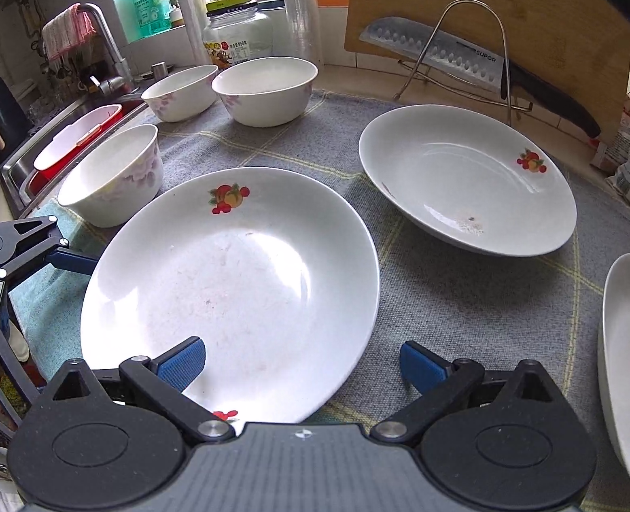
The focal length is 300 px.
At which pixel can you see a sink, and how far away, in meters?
(71, 135), 0.445 meters

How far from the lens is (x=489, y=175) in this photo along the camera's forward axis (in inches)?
8.88

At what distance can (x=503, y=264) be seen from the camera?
0.18 metres

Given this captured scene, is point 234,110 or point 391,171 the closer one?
point 391,171

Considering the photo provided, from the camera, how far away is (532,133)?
285mm

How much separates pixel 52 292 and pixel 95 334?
0.12 m

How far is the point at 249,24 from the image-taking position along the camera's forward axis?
35.1 cm

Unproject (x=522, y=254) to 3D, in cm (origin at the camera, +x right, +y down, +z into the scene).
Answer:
(12.0, -0.2, 14.3)

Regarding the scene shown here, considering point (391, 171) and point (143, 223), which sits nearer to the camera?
point (143, 223)

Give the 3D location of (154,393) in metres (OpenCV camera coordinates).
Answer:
(-0.042, 0.036, 0.065)

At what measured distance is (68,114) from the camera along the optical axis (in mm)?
634

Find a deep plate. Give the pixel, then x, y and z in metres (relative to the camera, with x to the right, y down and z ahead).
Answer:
(467,180), at (0.128, -0.064, 0.223)

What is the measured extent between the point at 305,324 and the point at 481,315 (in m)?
0.11

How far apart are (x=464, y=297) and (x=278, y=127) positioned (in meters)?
0.25

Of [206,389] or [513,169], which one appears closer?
[206,389]

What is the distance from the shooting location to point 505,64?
0.22 m

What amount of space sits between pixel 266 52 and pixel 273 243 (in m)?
0.39

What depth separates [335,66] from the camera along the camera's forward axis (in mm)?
422

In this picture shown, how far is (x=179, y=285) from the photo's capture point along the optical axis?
0.18 meters
